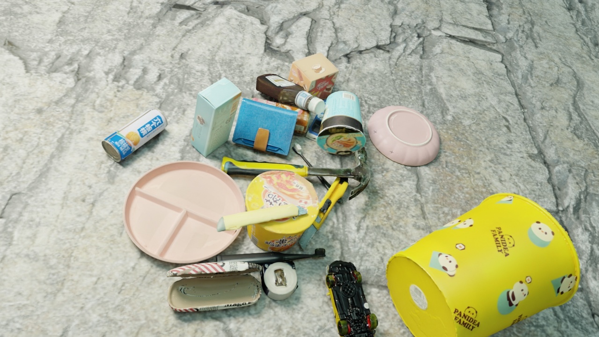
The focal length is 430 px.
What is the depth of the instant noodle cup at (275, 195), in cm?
82.7
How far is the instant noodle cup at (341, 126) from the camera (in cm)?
100.0
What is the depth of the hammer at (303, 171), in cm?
92.8
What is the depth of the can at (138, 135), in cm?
90.4
